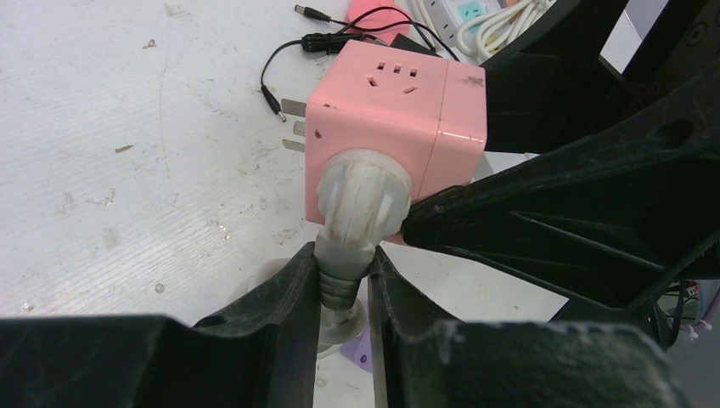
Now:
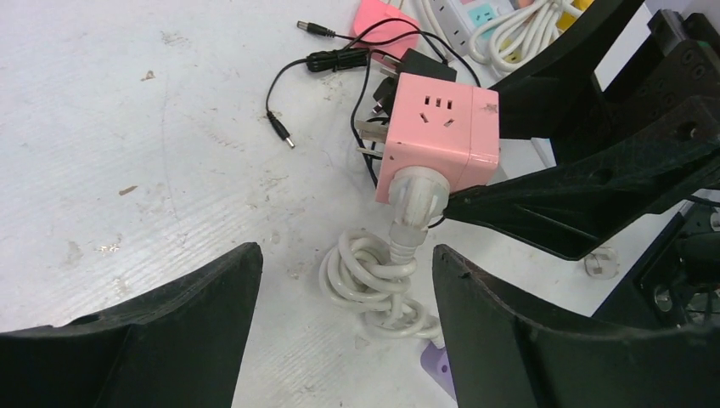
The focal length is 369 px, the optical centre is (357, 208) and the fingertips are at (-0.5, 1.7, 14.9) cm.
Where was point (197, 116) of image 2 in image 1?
[194, 85]
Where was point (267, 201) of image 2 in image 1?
[257, 169]
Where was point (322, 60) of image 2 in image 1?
[316, 41]
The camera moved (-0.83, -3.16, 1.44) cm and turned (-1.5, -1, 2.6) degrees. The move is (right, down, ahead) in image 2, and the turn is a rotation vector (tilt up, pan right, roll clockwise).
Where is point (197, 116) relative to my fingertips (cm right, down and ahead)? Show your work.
In image 1: (194, 85)
Lens distortion: small
With the camera's turn undone = (194, 85) rotated by (1.5, 1, -2.6) degrees = (195, 83)
Parallax in y = 83 - 116 = -33 px
Pixels from centre = 83 - 208 = -125 px
Depth = (focal length * move down - pixels from centre * move ahead) / parallax = (369 * (-3.16) - (-125) * 1.44) / (-33) = (-1166.04 - (-180)) / (-33) = -986.04 / (-33) = 29.9 cm
Right of the camera ~ -13.2 cm
Down from the camera ~ -7.5 cm
Offset = (right, down, depth) - fingertips = (-13.2, -7.5, 29.9) - (-0.5, 1.7, 14.9) = (-12.7, -9.2, 15.0) cm
Would the fingertips close on that exact spot? no
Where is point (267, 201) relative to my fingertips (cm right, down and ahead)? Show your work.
In image 1: (257, 169)
Lens distortion: small
With the camera's turn undone = (257, 169) rotated by (1.5, 1, -2.6) degrees = (262, 164)
Parallax in y = 164 - 201 = -37 px
Pixels from centre = 164 - 208 = -44 px
Depth = (focal length * move down - pixels from centre * move ahead) / parallax = (369 * (-3.16) - (-44) * 1.44) / (-37) = (-1166.04 - (-63.36)) / (-37) = -1102.68 / (-37) = 29.8 cm
Right of the camera = (x - centre x) * depth / focal length = (267 - 357) * 29.8 / 369 = -7.3 cm
Down from the camera = (y - centre y) * depth / focal length = (201 - 208) * 29.8 / 369 = -0.6 cm
Offset = (right, down, depth) - fingertips = (-7.3, -0.6, 29.8) - (-0.5, 1.7, 14.9) = (-6.8, -2.3, 14.9) cm
Would the fingertips close on that exact spot? no
